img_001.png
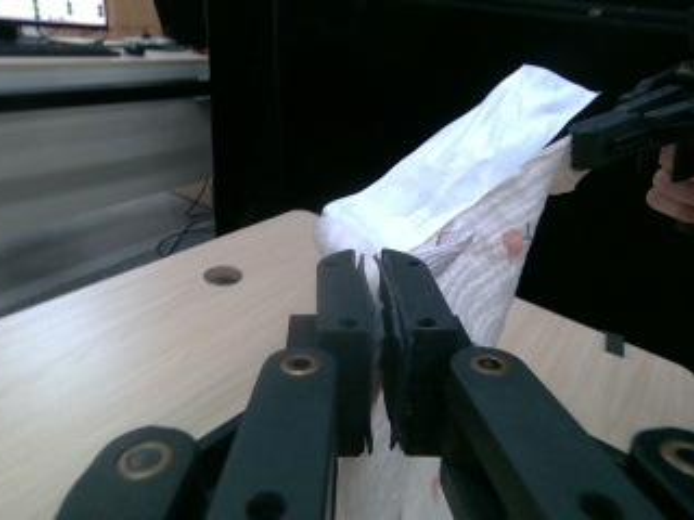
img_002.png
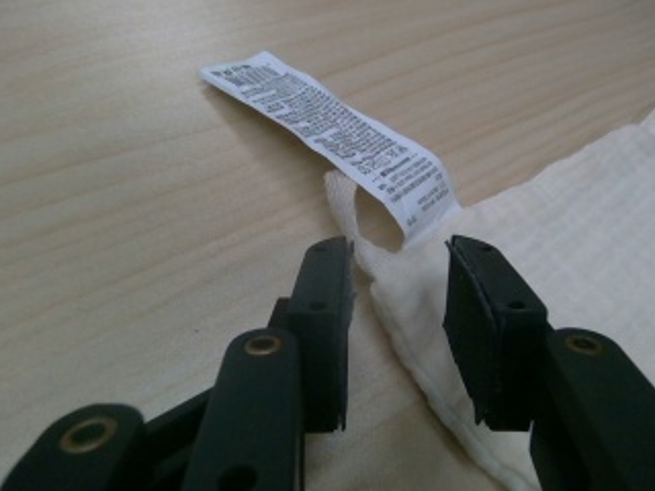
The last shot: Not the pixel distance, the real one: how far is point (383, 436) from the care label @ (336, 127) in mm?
86
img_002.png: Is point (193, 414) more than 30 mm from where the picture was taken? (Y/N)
Y
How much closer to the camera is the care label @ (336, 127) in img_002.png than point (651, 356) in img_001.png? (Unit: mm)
438
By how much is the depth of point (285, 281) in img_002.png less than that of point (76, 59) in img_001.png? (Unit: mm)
1300
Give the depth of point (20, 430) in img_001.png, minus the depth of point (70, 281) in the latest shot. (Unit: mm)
248
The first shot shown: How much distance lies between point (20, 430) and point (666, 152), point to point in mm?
500
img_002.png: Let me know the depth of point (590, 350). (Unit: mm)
64
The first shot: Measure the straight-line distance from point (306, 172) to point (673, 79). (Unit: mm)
1182
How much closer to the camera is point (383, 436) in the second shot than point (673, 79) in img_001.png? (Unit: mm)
197
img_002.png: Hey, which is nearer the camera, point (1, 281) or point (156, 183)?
point (1, 281)
